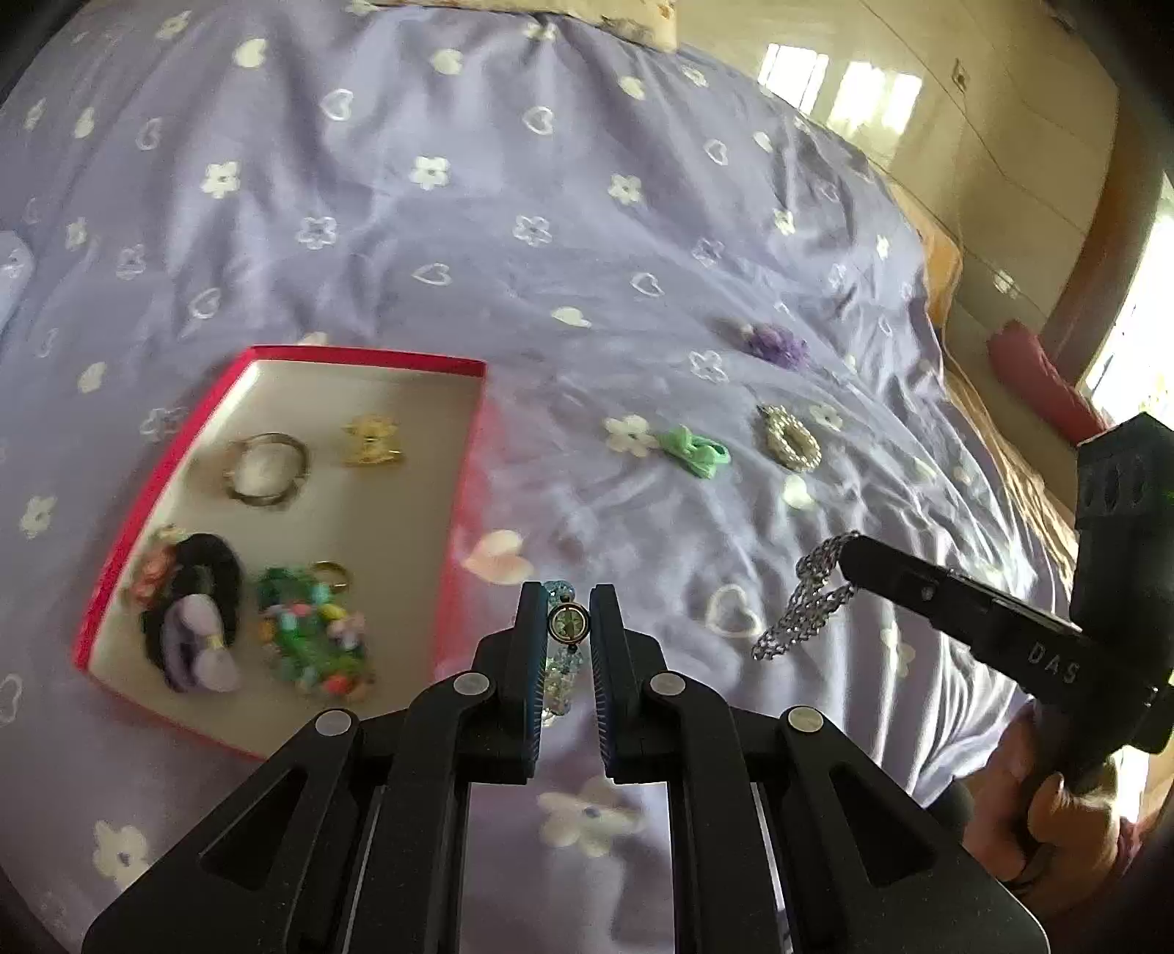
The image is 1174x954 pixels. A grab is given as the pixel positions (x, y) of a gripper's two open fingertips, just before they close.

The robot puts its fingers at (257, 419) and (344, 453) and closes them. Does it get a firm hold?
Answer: No

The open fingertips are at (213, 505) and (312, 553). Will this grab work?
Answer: No

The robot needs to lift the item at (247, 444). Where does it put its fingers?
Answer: [[230, 514], [285, 429]]

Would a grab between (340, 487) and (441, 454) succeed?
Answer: No

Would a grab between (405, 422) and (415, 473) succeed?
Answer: No

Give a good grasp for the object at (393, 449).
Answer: [[326, 465], [423, 436]]

